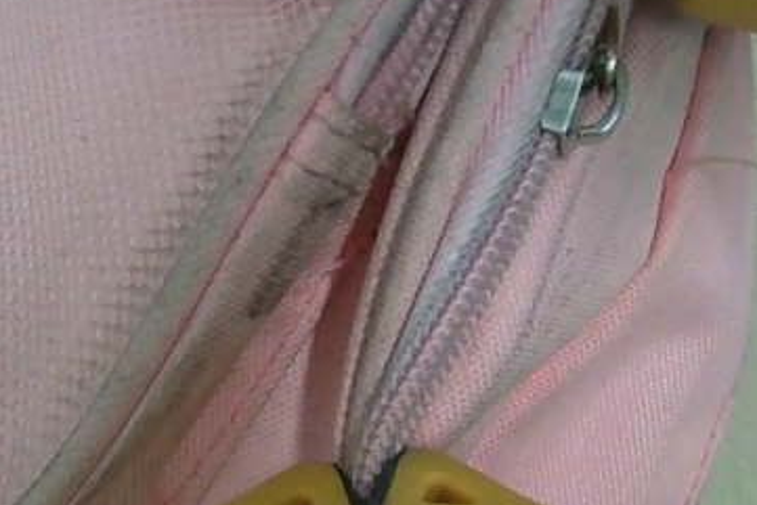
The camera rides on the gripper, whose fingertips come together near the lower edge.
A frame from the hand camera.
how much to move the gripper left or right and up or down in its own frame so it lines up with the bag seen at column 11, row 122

left 0.053 meters and up 0.029 meters

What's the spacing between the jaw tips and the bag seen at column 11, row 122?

0.075 meters

